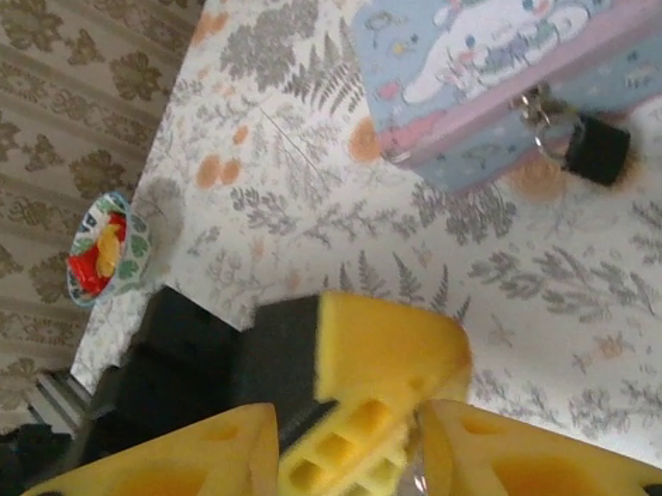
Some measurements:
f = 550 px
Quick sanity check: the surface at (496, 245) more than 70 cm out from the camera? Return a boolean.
False
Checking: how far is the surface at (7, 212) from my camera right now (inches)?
About 26.1 in.
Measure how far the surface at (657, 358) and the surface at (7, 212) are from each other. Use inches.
About 26.9 in.
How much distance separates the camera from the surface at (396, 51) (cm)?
About 33.2 cm.
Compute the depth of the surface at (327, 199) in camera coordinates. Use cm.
About 44.9 cm.
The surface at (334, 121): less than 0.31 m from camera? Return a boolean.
False
